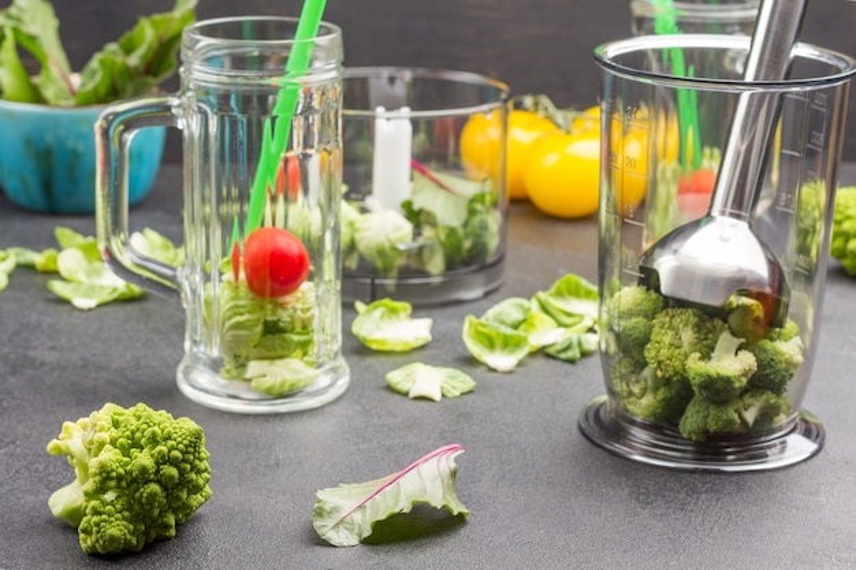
estimated width of the yellow tomato at (x=581, y=168):
0.066 metres
the glass mug at (x=246, y=213) grip opening:
0.098 metres
the broccoli floret at (x=130, y=476) - width:
0.059 metres
the glass mug at (x=246, y=213) tip-to-tip length:
0.159 metres
